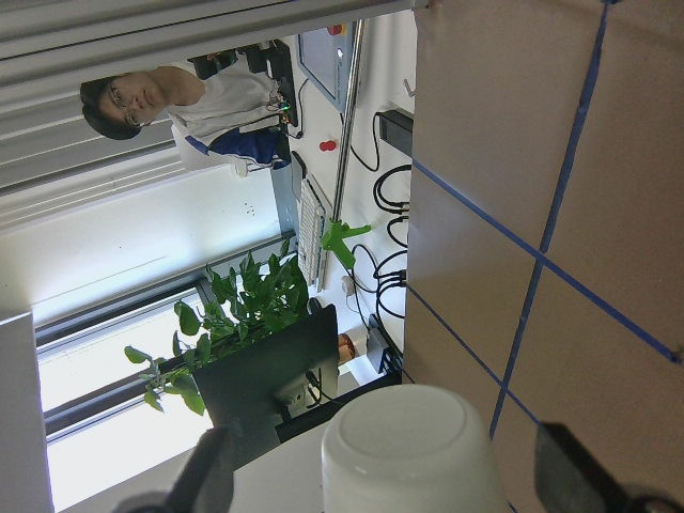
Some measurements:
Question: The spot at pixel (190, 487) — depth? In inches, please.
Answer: Close to 4.4 inches.

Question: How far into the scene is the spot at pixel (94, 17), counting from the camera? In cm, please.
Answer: The camera is 38.9 centimetres from the spot at pixel (94, 17).

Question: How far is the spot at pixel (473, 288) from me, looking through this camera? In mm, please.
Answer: Approximately 664 millimetres.

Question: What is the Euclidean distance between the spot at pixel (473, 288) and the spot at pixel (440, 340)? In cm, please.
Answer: It's about 17.1 centimetres.

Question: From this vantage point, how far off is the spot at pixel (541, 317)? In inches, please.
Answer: 22.2 inches from the camera.

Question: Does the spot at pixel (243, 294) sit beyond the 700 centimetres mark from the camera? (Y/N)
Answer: N

